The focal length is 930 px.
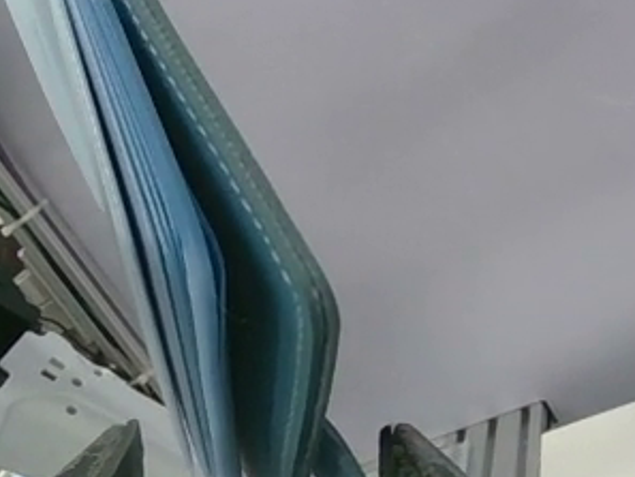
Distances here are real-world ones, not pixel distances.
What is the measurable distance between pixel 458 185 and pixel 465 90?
0.071 metres

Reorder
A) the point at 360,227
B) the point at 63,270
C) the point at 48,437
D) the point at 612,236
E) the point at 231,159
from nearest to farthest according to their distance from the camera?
the point at 231,159, the point at 48,437, the point at 612,236, the point at 360,227, the point at 63,270

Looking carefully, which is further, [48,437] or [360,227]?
[360,227]

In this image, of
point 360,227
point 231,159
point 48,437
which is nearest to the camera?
point 231,159

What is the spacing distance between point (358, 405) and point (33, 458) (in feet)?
1.387

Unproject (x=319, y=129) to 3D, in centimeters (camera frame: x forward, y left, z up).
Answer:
(70.9, -0.1, 8.0)

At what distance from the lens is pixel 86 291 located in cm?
79.5

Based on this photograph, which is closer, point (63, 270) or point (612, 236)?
point (612, 236)

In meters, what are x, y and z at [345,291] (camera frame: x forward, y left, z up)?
(0.763, -0.022, -0.045)

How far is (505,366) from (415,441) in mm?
649

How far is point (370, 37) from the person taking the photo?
26.45 inches

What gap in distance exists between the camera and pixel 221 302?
116 millimetres

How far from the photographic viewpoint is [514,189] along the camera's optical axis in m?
0.695

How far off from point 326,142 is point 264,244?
0.610 m

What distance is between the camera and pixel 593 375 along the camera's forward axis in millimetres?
743

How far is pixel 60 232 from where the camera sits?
2.576ft

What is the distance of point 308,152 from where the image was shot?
71.9 centimetres

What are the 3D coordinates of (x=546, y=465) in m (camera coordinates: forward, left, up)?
(0.686, -0.171, -0.170)

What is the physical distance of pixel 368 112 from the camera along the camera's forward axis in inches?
27.39

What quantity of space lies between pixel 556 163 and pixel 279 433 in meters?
0.592

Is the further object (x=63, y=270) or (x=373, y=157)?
(x=63, y=270)

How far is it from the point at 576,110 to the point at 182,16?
0.290m

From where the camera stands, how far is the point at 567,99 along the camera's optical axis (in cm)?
65.8
